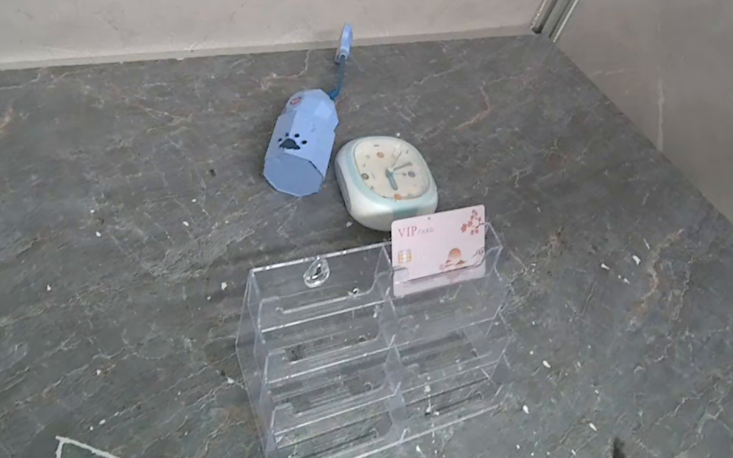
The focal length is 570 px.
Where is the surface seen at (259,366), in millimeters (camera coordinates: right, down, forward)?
(-76, 88, 404)

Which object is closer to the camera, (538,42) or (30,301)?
(30,301)

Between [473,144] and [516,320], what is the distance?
0.224m

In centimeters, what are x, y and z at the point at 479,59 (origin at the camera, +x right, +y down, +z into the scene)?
(16.0, -23.0, 80.6)

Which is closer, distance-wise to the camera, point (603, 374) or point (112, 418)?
point (112, 418)

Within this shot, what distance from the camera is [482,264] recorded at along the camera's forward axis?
0.464 m

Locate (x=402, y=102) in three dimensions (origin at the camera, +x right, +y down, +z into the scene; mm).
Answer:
(43, -149, 694)

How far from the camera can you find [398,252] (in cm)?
42.6

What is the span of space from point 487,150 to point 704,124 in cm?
33.3

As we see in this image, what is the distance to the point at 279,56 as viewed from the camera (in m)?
0.679

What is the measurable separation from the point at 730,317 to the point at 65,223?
0.659 meters

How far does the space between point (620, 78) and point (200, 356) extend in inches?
29.09

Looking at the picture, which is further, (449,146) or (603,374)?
(449,146)

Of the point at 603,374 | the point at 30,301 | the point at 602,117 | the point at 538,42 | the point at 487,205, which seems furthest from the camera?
the point at 538,42

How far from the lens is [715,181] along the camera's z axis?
78.8cm

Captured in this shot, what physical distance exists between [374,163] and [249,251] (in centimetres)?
15.4

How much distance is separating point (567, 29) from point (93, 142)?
29.61 inches

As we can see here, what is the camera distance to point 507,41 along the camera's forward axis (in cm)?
85.5

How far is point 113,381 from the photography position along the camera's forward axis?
0.406 meters

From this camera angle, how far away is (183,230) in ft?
1.629

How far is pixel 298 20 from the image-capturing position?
2.318 feet

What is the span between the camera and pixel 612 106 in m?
0.823

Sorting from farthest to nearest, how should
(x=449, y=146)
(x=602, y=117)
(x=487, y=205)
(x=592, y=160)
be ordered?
(x=602, y=117), (x=592, y=160), (x=449, y=146), (x=487, y=205)
